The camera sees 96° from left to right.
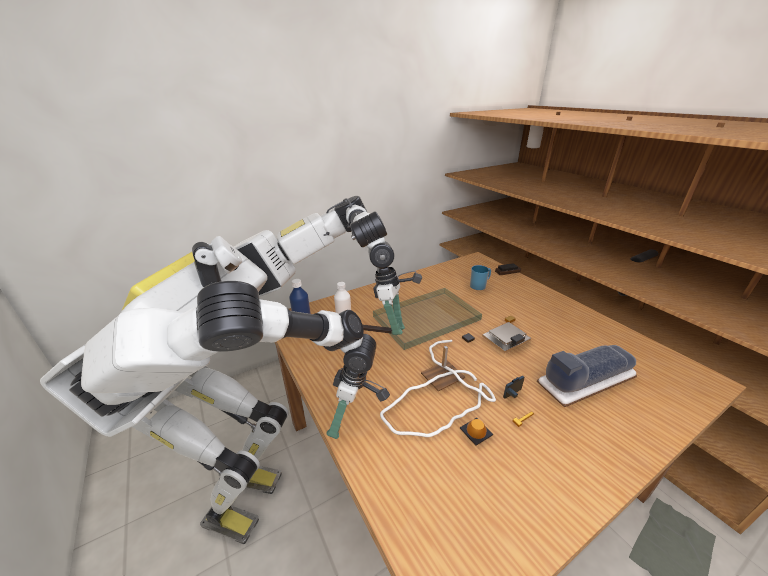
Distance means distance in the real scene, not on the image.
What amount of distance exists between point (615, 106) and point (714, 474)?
6.729 feet

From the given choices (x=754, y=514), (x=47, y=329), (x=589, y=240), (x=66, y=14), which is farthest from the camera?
(x=589, y=240)

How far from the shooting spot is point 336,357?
1319 millimetres

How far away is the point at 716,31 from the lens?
1681mm

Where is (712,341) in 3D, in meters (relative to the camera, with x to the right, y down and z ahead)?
(1.549, 0.252, 1.636)

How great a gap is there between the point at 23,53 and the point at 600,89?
111.11 inches

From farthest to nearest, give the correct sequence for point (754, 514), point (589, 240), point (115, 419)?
point (589, 240), point (754, 514), point (115, 419)

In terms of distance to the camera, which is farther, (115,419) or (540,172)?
(540,172)

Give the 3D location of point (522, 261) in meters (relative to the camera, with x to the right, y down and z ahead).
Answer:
(0.948, -0.181, 2.375)

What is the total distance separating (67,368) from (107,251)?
105.7 cm

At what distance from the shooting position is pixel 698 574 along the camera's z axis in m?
1.313

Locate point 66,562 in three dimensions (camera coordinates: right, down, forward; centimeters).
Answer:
(-122.0, 105.5, 133.4)

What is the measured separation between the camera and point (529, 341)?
1390mm

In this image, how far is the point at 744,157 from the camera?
1.630m

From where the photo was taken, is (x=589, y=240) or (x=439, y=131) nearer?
(x=589, y=240)

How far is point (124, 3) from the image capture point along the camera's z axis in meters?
1.282

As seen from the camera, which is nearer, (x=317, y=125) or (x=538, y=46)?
(x=317, y=125)

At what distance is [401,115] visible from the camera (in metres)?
2.036

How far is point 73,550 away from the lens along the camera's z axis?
4.595ft

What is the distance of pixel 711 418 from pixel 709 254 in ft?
1.937

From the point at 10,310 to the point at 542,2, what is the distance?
10.794 ft

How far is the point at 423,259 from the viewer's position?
2639 mm

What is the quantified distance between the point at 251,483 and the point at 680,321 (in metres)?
2.256
